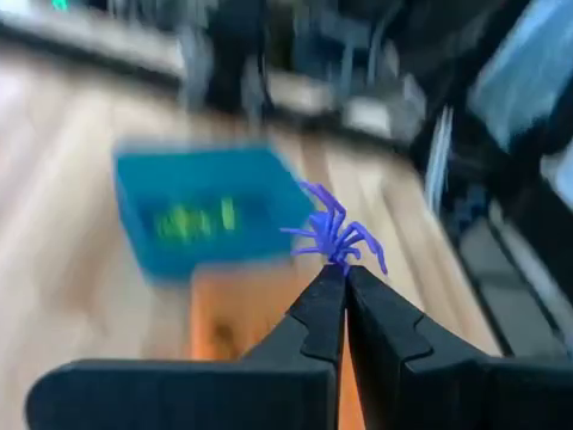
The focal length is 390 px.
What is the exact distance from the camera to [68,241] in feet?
1.22

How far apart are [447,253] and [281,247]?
282 mm

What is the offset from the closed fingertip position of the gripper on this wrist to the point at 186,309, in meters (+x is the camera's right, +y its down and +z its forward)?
(-0.108, 0.067, 0.252)

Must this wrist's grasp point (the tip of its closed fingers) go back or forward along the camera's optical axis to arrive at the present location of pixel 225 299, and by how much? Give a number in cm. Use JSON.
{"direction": "forward", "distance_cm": 22.7}

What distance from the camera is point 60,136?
0.47 meters

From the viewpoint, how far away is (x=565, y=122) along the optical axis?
677 millimetres

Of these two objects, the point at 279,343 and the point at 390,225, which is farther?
the point at 390,225

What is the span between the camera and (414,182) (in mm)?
687

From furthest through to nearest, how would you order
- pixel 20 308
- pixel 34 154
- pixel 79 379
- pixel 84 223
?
1. pixel 34 154
2. pixel 84 223
3. pixel 20 308
4. pixel 79 379

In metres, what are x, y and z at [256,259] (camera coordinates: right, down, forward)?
(-0.032, 0.048, 0.419)

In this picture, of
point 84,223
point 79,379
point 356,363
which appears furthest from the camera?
point 84,223

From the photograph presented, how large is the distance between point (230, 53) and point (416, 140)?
0.35 metres

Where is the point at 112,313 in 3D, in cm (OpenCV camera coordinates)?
(-14.6, 8.4, 33.6)

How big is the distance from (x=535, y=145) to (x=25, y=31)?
0.88 m

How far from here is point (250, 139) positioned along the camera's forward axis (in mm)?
602

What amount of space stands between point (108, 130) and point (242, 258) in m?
0.26

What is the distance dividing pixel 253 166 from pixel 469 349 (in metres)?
0.43

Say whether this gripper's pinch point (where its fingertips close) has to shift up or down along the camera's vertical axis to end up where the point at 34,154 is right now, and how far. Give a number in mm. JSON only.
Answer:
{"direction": "up", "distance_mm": 85}

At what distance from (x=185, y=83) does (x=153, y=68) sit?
0.194ft

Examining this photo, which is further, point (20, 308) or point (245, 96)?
point (245, 96)

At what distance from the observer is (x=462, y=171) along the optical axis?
2.486 feet

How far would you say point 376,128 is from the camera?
2.443 feet

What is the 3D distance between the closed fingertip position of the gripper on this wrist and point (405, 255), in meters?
0.45

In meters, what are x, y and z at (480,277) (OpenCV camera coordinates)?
(0.296, 0.096, 0.569)

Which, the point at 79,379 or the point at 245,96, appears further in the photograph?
the point at 245,96

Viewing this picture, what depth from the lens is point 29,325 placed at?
12.12 inches

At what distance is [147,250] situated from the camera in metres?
0.34
